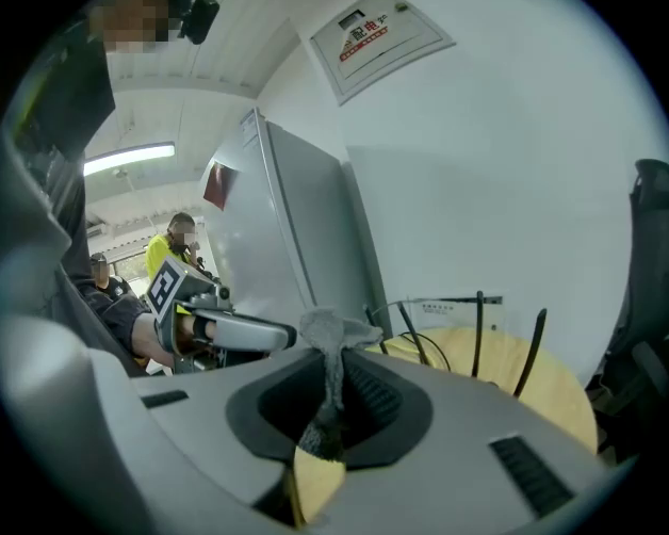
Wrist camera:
Question: Find the distance between the cloth at x=331, y=331 and the camera. [cm]
Answer: approximately 10.5 cm

Question: In this picture, how far from the camera is point x=444, y=347 in cm?
Answer: approximately 37.9 cm

Question: What is the distance between the camera and point x=311, y=230 in cm?
Answer: approximately 51.4 cm

